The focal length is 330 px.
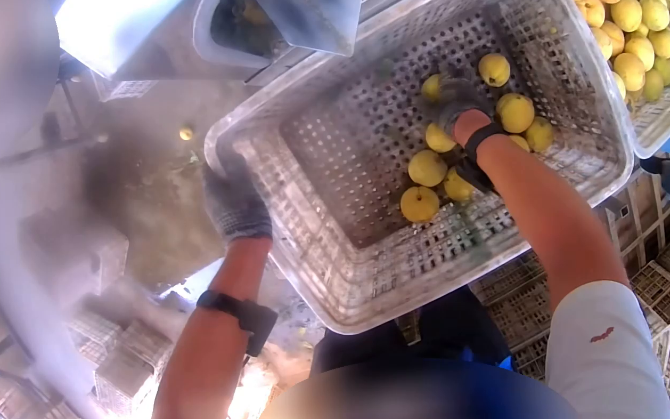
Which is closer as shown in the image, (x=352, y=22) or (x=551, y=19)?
(x=352, y=22)

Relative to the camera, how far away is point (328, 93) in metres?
0.637

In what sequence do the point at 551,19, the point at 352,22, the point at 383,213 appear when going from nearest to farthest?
the point at 352,22, the point at 551,19, the point at 383,213

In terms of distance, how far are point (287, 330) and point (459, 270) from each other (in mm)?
1568

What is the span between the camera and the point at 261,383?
1.892m

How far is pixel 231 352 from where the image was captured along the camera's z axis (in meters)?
0.320

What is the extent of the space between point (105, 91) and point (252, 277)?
1.528 meters

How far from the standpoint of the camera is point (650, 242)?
1.271 m

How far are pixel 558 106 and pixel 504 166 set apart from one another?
0.806 feet

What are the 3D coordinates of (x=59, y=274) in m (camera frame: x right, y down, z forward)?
(-2.134, 0.535, 1.816)

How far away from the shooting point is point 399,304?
45.7cm

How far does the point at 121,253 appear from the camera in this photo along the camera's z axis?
1.827 meters

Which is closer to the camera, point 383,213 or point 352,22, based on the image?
point 352,22

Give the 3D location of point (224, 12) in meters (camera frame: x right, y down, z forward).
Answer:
(-0.120, -0.207, 0.287)

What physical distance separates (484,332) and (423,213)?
0.288 meters

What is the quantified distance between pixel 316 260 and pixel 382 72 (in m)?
0.376

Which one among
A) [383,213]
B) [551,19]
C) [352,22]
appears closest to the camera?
[352,22]

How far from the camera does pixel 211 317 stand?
319mm

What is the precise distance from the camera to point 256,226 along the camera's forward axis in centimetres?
39.6

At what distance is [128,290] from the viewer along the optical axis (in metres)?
1.920

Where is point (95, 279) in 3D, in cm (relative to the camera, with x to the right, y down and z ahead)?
(-171.2, 52.3, 184.2)

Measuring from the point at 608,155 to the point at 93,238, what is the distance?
2.533 meters
